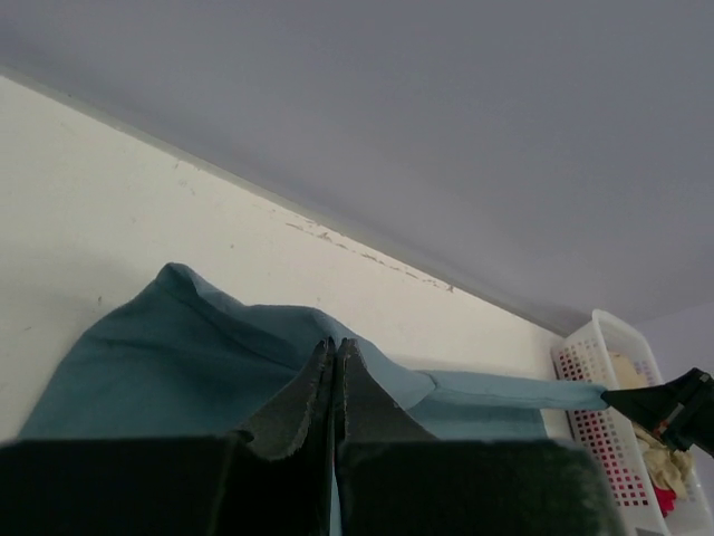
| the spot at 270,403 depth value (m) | 0.092 |
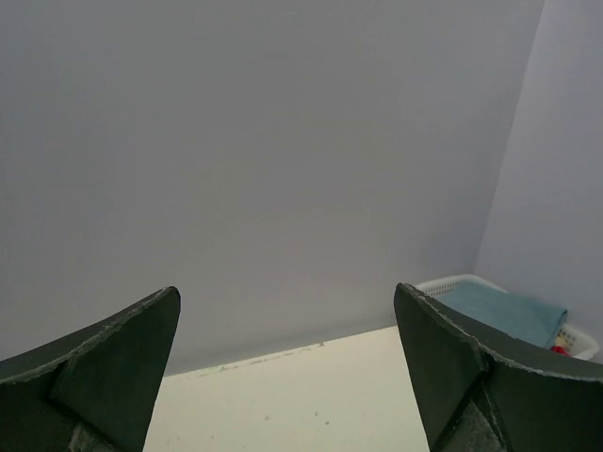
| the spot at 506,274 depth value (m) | 0.976 |
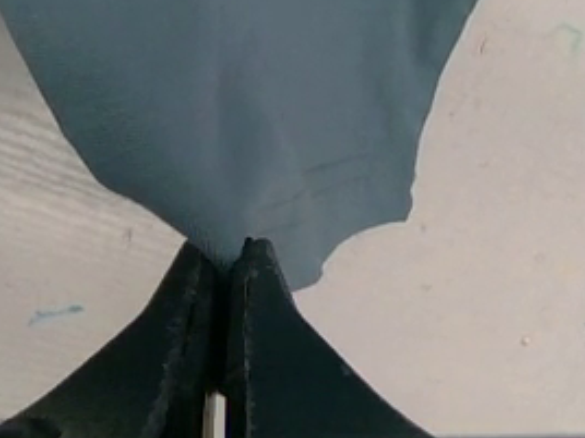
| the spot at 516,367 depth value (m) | 0.346 |
